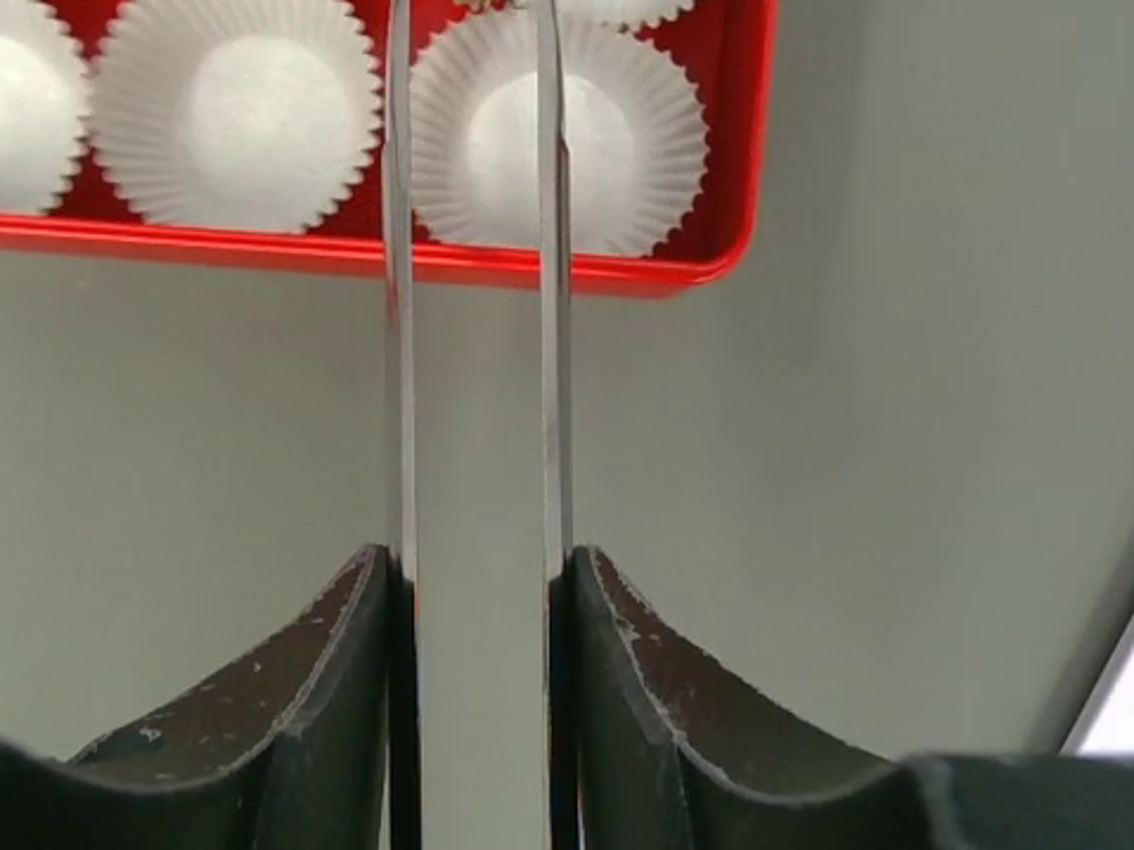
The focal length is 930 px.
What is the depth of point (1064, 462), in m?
0.269
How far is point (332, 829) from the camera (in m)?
0.081
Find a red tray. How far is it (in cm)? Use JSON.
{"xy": [723, 41], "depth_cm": 24.8}
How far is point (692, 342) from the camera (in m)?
0.268
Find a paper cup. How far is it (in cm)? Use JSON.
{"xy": [237, 107], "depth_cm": 25.1}
